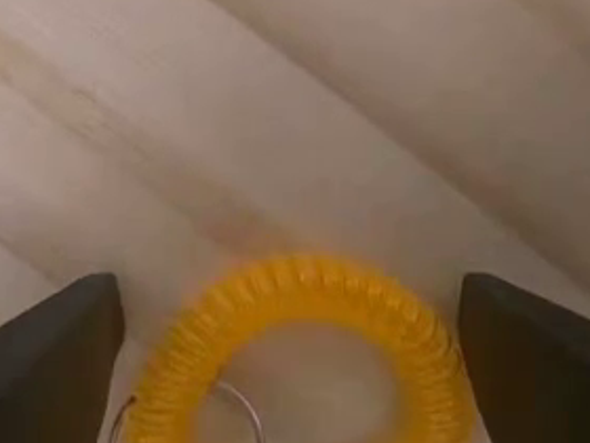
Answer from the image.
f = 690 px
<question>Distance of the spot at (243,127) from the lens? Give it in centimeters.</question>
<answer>Depth: 9.8 cm.</answer>
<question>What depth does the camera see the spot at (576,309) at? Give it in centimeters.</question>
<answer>It's roughly 10.7 cm from the lens.</answer>
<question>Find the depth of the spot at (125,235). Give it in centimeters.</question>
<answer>Around 9.7 cm.</answer>
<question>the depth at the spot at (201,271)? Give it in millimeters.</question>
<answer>It's about 99 mm away.</answer>
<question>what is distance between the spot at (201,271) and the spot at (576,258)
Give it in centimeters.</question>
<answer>Best guess: 5.6 cm.</answer>
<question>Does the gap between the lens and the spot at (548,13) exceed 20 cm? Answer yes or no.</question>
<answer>No.</answer>
